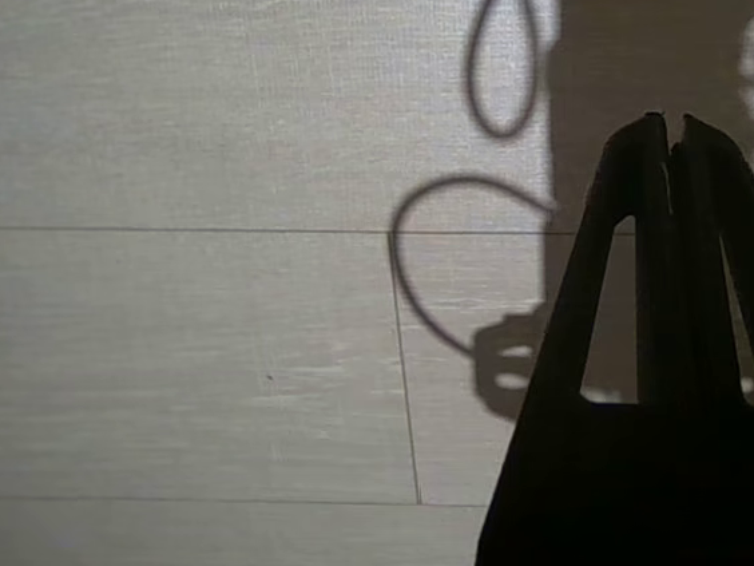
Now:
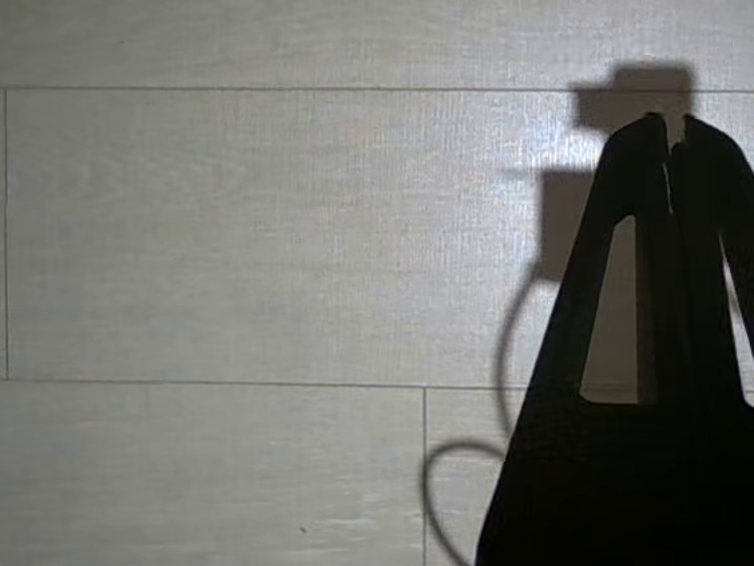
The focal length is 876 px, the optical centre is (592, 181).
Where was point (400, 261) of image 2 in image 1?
[340, 87]
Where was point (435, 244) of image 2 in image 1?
[383, 64]
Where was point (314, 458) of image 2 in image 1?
[269, 307]
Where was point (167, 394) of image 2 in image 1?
[82, 241]
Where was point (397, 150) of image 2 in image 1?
out of view
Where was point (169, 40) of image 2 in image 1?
out of view
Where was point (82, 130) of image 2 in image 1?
out of view
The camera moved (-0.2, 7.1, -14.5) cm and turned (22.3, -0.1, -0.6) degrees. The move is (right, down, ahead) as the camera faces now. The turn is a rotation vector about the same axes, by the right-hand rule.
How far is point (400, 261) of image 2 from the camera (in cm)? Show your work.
Same point in image 1: (340, 87)
Lens distortion: small
With the camera's turn undone = (340, 87) rotated by (-22.3, 0.1, 0.6) degrees = (332, 432)
Parallax in y = 432 - 261 = 171 px
Pixels from centre = 432 - 181 = 251 px
Depth = (focal length · move down - pixels from centre · move ahead) / parallax = (876 · 7.1 - 251 · (-14.5)) / 171 = (6219.6 - (-3639.5)) / 171 = 9859.1 / 171 = 57.7 cm
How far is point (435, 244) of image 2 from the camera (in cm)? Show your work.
Same point in image 1: (383, 64)
Lens distortion: small
With the camera's turn undone = (383, 64) rotated by (-22.3, 0.1, 0.6) degrees = (379, 408)
Parallax in y = 408 - 244 = 164 px
Pixels from centre = 408 - 181 = 227 px
Depth = (focal length · move down - pixels from centre · move ahead) / parallax = (876 · 7.1 - 227 · (-14.5)) / 164 = (6219.6 - (-3291.5)) / 164 = 9511.1 / 164 = 58.0 cm
